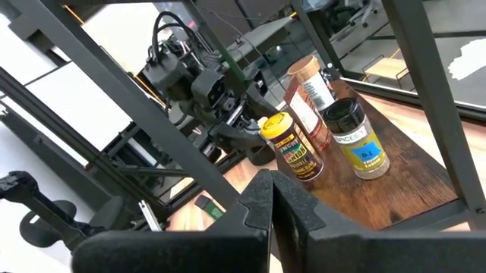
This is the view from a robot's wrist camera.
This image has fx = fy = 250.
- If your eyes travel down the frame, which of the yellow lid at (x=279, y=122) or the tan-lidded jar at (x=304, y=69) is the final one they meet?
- The yellow lid.
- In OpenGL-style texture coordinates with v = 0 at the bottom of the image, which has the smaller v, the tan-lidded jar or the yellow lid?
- The yellow lid.
